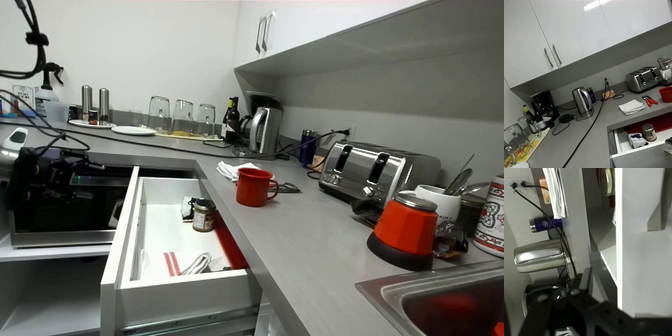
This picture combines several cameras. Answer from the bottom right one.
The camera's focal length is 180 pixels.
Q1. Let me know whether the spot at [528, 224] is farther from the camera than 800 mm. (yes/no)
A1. yes

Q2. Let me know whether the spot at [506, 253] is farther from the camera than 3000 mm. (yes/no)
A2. no

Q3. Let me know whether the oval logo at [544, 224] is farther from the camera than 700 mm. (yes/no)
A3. yes

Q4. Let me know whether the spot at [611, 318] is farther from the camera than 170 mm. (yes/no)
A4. no

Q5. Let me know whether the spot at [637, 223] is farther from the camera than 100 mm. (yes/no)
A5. yes

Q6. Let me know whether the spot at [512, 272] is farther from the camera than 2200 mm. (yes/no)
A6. no

